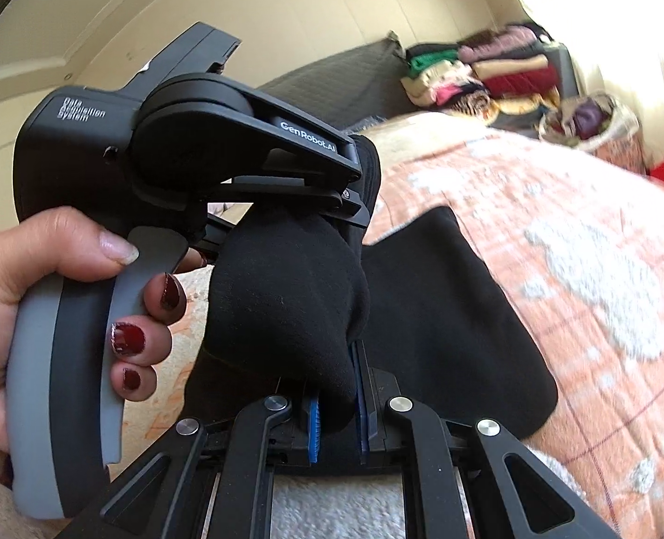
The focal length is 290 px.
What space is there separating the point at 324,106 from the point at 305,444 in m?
2.08

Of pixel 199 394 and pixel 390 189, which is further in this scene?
pixel 390 189

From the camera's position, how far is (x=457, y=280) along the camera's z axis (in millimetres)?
181

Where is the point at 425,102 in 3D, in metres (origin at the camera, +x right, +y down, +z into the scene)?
(0.554, -1.010, 1.445)

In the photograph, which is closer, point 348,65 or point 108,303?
point 108,303

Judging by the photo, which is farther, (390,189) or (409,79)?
(409,79)

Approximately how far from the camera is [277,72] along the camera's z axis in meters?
1.85

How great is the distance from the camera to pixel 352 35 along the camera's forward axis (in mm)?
1666

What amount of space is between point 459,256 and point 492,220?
0.12 meters

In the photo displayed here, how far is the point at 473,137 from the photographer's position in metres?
0.59

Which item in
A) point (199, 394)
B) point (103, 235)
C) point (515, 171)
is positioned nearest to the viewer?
point (103, 235)

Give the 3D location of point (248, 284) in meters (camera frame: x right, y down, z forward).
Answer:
(-0.023, 0.004, 0.077)

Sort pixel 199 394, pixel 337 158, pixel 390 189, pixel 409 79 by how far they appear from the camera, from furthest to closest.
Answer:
1. pixel 409 79
2. pixel 390 189
3. pixel 199 394
4. pixel 337 158

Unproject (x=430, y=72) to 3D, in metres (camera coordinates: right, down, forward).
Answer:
(0.550, -1.124, 1.273)

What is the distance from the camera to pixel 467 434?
6.5cm

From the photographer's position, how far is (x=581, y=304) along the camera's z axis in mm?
134

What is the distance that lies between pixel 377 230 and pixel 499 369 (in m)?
0.26

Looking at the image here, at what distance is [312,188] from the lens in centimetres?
10.4

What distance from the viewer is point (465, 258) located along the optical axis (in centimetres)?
18.9

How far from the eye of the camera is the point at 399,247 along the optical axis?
0.25m

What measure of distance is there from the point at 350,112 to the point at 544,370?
6.572ft

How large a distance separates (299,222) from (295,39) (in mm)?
2423

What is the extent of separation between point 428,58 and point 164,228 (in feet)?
5.92
